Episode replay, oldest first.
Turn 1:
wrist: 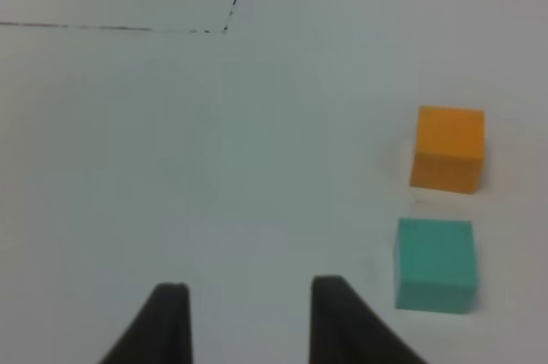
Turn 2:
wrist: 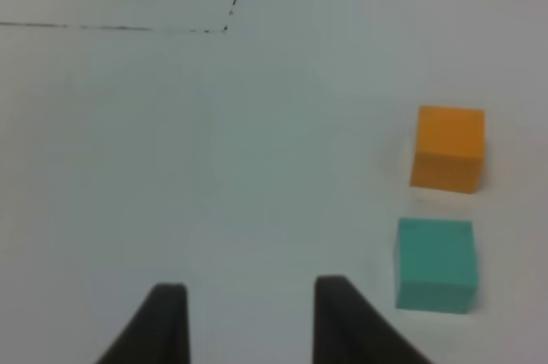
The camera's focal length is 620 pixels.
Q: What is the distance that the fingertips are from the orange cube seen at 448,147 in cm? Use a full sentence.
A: The distance separating the orange cube seen at 448,147 from the fingertips is 30.3 centimetres.
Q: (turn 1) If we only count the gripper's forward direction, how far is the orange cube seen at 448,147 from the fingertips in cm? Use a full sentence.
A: The along-axis distance from the fingertips to the orange cube seen at 448,147 works out to 25.7 centimetres.
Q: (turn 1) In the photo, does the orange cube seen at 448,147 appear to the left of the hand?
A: no
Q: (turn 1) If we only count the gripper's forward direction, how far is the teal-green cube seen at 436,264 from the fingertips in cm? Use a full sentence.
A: The remaining forward travel before the fingers are even with the teal-green cube seen at 436,264 is 19.2 centimetres.
